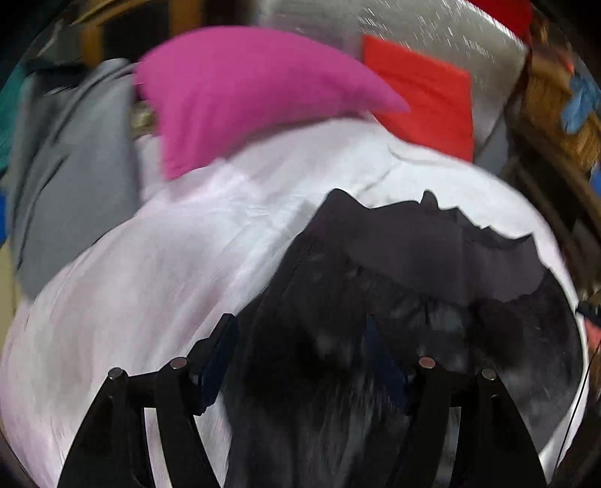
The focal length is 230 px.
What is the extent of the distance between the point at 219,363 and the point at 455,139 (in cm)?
74.9

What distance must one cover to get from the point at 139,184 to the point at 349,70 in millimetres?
331

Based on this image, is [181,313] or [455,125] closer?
[181,313]

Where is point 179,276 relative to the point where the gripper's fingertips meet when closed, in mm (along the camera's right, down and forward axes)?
(-119, -15, 73)

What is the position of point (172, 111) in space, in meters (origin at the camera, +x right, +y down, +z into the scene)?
(-0.128, -0.145, 0.170)

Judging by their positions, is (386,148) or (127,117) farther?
(386,148)

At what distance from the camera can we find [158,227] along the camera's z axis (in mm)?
239

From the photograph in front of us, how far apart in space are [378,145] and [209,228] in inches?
12.19

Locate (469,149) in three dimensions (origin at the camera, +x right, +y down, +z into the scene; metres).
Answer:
(0.528, -0.334, 0.520)

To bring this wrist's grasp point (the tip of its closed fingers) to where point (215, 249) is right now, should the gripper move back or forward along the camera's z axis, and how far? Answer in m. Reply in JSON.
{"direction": "forward", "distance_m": 0.097}

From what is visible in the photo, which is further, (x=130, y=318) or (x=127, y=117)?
(x=127, y=117)

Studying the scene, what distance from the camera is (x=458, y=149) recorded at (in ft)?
1.674

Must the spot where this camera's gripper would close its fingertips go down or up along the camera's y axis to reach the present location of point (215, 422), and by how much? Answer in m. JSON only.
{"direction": "down", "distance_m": 0.090}

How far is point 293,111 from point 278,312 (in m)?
0.220

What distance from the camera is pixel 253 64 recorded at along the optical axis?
17.9 centimetres

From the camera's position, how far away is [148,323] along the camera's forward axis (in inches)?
6.70

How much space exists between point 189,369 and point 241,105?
22.4cm

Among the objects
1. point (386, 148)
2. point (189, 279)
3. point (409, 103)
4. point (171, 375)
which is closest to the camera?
point (171, 375)

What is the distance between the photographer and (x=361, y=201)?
0.308 metres

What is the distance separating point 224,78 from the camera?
0.173 metres

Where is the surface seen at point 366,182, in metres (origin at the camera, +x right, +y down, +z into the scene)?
(0.102, -0.114, 0.333)

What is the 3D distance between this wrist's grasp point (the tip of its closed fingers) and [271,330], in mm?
31

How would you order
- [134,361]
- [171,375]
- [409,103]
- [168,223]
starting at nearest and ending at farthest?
[171,375]
[134,361]
[168,223]
[409,103]

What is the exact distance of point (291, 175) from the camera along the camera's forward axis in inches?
12.09

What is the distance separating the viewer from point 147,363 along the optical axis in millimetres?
149

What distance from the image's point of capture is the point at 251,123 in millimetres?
206

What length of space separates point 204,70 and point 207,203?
16.7cm
